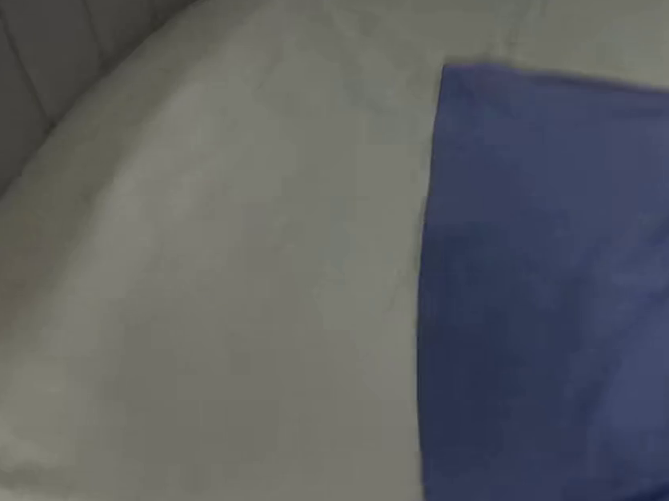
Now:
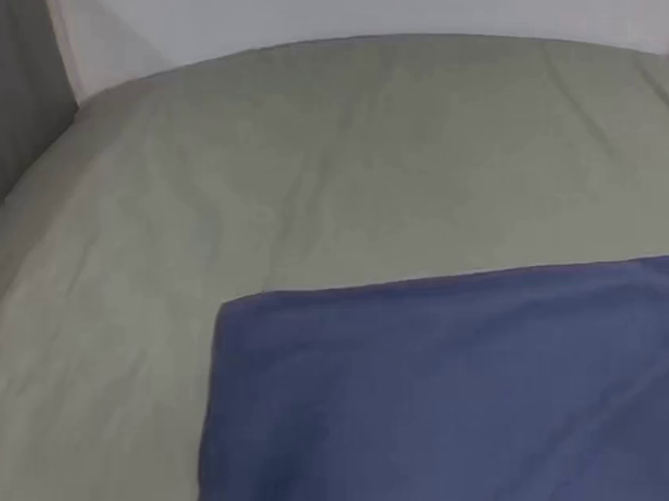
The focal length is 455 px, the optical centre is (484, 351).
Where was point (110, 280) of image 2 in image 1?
[304, 87]
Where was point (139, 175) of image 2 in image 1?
[320, 20]
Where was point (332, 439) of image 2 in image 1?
[547, 225]
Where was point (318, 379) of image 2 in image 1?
[532, 181]
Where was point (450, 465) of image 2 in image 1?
[648, 264]
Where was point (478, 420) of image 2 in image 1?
[668, 238]
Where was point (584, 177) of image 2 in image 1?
out of view
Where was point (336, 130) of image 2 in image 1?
[516, 17]
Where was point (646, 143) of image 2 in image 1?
out of view
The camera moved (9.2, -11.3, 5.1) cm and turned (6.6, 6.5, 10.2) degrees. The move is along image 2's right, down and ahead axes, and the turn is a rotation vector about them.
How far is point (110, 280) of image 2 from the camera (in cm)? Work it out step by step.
Same point in image 1: (304, 87)
Lens distortion: too large to triangulate
Depth ≈ 33.6 cm
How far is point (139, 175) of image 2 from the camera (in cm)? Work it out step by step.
Same point in image 1: (320, 20)
Lens distortion: too large to triangulate
Depth ≈ 44.0 cm
